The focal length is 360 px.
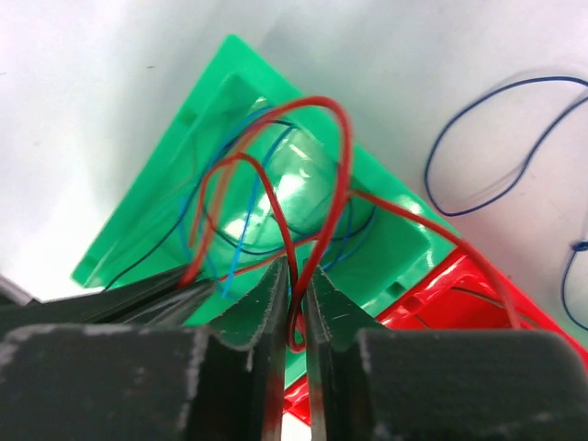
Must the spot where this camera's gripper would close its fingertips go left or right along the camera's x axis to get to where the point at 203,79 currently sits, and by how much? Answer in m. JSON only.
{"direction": "left", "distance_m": 0.034}

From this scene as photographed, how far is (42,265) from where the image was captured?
0.903 ft

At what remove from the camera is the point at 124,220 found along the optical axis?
0.164m

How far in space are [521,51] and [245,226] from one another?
181mm

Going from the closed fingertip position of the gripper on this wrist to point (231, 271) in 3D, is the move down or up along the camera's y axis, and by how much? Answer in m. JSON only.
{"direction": "down", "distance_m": 0.021}

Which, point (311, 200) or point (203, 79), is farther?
point (311, 200)

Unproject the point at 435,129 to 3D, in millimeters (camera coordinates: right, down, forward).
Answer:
(78, -50, 202)

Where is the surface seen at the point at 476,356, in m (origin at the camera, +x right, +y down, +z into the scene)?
(0.016, 0.013, 0.032)

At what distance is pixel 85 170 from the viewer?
0.790ft

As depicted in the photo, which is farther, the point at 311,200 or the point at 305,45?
the point at 311,200

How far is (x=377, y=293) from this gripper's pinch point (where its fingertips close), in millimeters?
42

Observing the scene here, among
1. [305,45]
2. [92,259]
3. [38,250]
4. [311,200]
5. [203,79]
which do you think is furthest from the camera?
[38,250]

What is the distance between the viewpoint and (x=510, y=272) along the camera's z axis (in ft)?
0.746

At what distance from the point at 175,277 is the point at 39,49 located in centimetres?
17.7

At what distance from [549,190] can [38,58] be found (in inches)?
12.38

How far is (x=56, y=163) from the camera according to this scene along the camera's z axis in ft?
0.792

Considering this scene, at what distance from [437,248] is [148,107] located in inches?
7.24

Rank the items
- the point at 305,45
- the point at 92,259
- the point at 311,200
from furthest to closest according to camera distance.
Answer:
1. the point at 311,200
2. the point at 305,45
3. the point at 92,259

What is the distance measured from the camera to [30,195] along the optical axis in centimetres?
25.3

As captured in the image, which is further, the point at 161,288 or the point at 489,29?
the point at 489,29

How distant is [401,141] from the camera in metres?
0.207

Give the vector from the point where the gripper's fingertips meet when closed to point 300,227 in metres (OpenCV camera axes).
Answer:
(0.004, -0.010, 0.082)

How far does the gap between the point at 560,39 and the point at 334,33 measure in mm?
113

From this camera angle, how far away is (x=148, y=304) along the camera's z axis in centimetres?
13.4

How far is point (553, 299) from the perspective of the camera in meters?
0.230

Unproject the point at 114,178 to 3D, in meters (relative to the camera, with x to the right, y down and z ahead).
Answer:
(-0.123, -0.026, 0.241)

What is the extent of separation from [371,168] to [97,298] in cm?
11.0
